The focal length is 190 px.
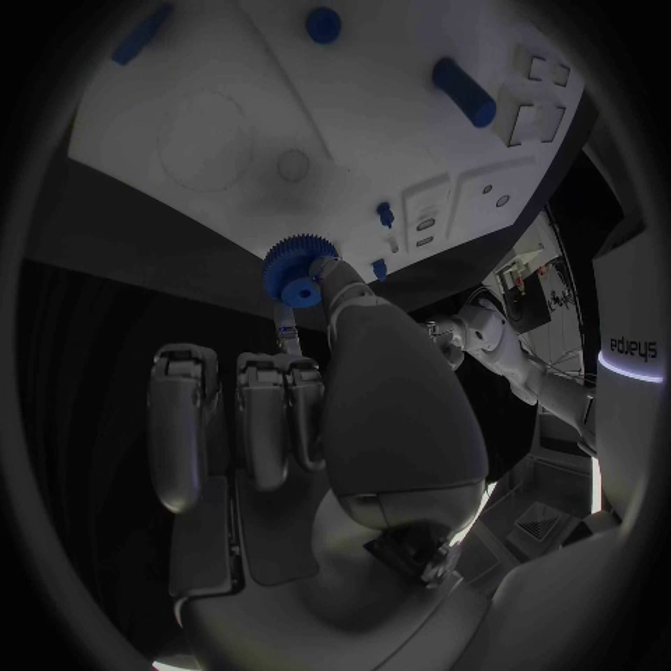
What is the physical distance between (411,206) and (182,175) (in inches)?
8.00

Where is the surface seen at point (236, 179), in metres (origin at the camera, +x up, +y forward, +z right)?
(0.090, 0.108, -0.068)

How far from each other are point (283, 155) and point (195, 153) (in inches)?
2.35

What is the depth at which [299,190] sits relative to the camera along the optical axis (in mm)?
136

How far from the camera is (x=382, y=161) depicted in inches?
4.89

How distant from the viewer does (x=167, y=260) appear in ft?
0.481

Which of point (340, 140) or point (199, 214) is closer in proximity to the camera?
point (340, 140)

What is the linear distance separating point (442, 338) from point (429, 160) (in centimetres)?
28.0

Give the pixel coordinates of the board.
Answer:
(211, 113)

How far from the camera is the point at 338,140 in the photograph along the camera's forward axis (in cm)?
9.2

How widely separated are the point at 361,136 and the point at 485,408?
4.588 feet

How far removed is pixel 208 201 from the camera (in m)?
0.114

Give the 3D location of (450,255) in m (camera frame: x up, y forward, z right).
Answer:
(0.125, 0.311, 0.233)

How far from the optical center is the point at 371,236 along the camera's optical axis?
0.716ft

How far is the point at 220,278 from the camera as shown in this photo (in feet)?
0.694

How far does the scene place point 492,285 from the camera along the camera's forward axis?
1.154 metres

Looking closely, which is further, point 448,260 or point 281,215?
point 448,260

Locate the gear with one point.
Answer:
(298,270)

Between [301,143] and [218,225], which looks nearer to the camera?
[301,143]
